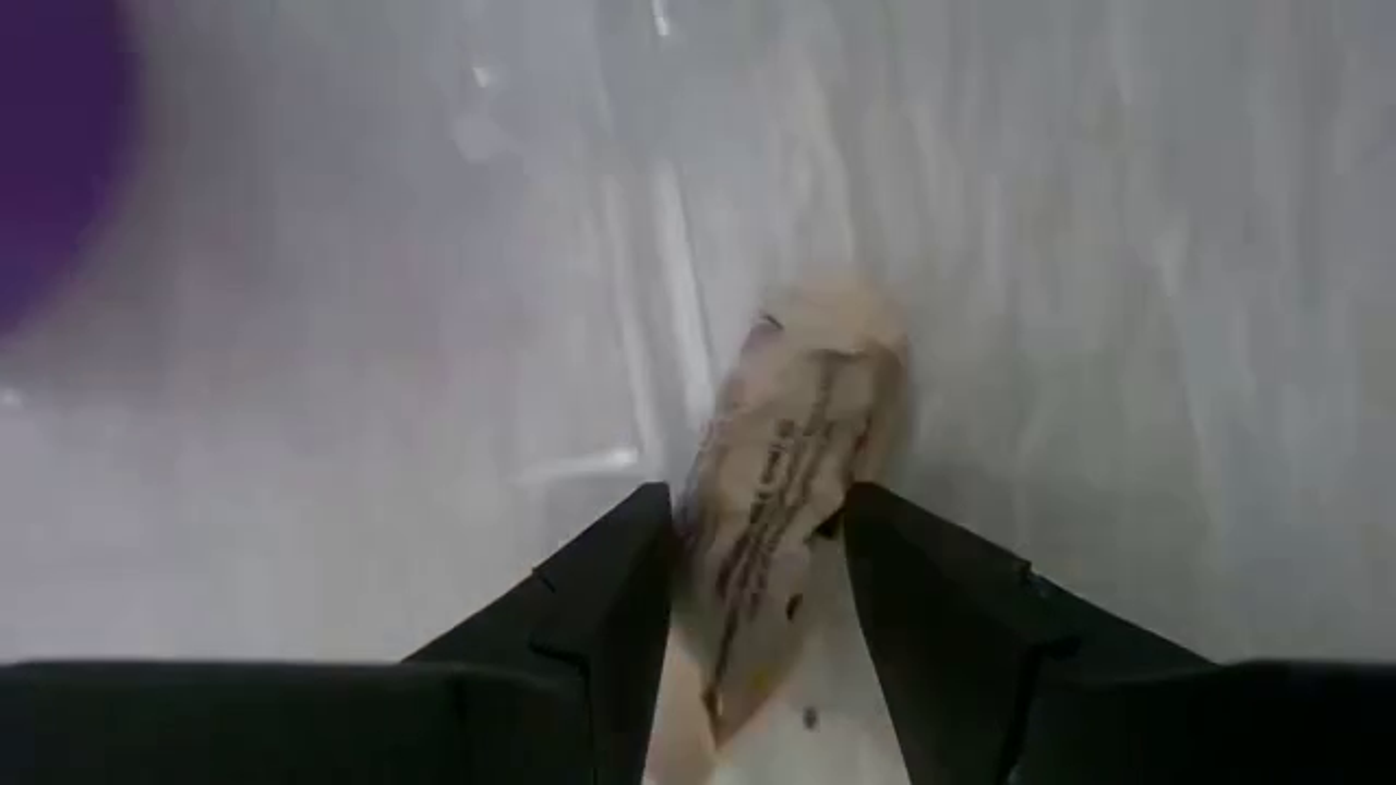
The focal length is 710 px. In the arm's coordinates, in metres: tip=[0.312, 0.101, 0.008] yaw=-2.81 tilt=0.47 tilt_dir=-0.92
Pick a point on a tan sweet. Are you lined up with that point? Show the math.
Tan sweet: at (792, 437)
Spot straight below the gripper: (769, 521)
Gap right in the image ≈ 0.003 m
Gap up in the image ≈ 0.013 m
Image right, in the arm's axes = (cos(yaw), sin(yaw)) = (cos(-2.81), sin(-2.81)) = (-0.946, -0.326)
Image up, in the arm's axes = (-sin(yaw), cos(yaw)) = (0.326, -0.946)
Move = gap right * image right + gap up * image up = 0.003 * (-0.946, -0.326) + 0.013 * (0.326, -0.946) = (0.001, -0.013) m
Target = tip + move = (0.312, 0.101) + (0.001, -0.013) = (0.313, 0.088) m
Length of the move = sqrt(0.001^2 + (-0.013)^2) = 0.013 m
Lined up (within 0.02 m)? 0.013 < 0.02, so yes
